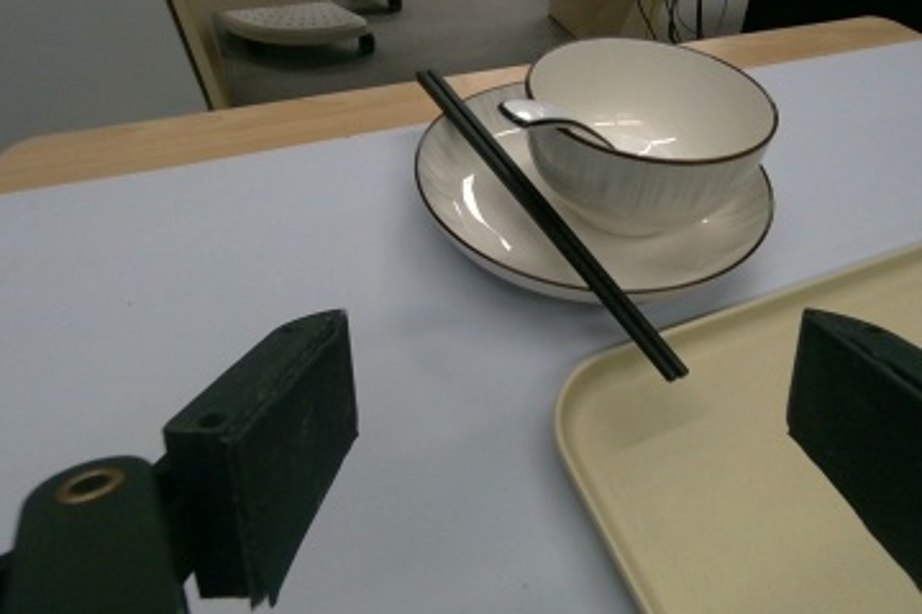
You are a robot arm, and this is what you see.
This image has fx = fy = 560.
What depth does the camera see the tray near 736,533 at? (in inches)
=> 7.5 inches
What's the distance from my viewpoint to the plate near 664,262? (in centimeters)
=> 27.2 centimeters
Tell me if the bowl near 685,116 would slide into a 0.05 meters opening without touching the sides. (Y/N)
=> N
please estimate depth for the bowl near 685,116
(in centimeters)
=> 29.2 centimeters
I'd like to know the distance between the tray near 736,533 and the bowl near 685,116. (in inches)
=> 8.1 inches
